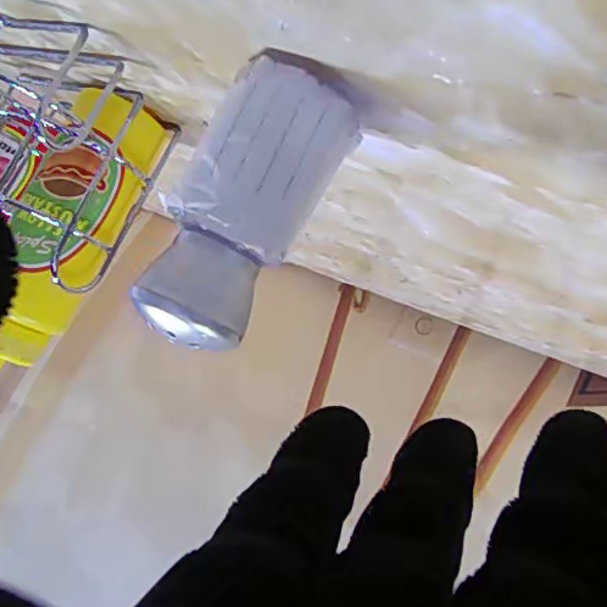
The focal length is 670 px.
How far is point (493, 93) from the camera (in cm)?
17.4
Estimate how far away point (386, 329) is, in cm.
52.2
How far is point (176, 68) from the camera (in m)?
0.258
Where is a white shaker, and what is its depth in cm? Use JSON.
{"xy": [265, 165], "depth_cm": 19.7}
